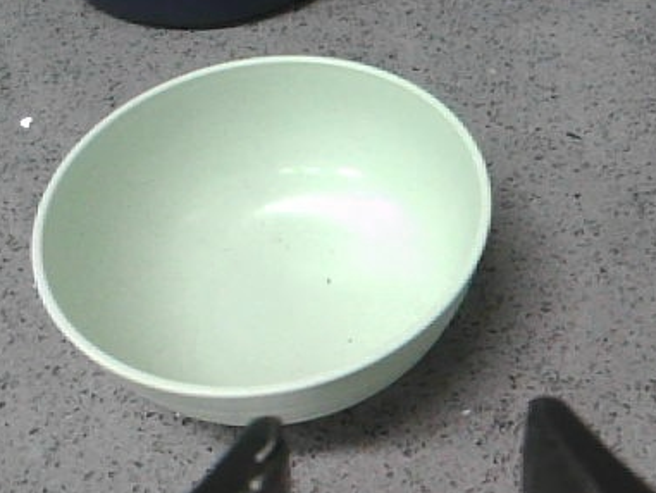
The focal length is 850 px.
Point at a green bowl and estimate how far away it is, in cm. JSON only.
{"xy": [259, 242], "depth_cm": 31.3}
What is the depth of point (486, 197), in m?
0.249
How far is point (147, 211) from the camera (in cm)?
29.6
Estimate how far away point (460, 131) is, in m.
0.270
